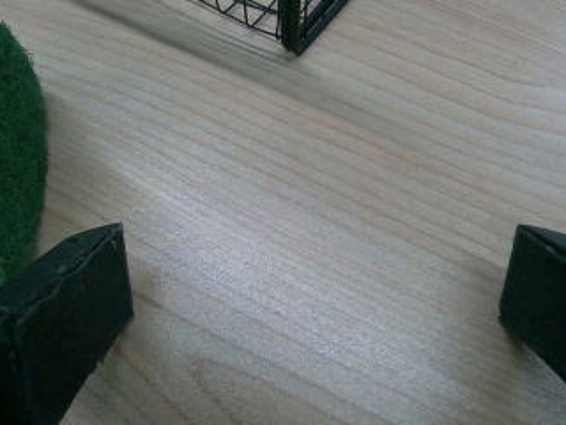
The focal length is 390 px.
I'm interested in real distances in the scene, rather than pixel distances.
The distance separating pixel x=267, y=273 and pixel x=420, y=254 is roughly 4.1 cm.
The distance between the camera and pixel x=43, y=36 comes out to 14.1 cm.
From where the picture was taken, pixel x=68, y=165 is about 11.5 cm away.
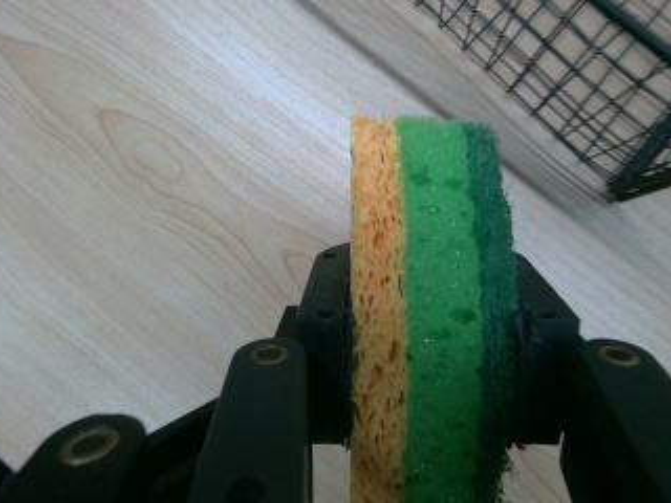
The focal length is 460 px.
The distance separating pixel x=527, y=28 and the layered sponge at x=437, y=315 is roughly 14.8 cm.
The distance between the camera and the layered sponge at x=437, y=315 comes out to 7.3 cm.
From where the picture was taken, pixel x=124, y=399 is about 19.1 cm away.
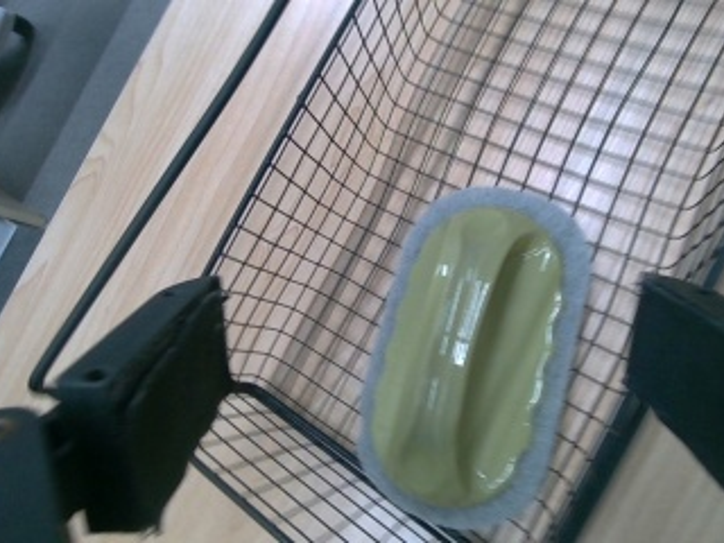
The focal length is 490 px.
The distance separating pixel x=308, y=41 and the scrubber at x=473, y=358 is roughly 21.7 cm.
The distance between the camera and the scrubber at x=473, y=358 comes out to 17.9 cm.
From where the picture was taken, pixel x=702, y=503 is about 17.4 cm away.
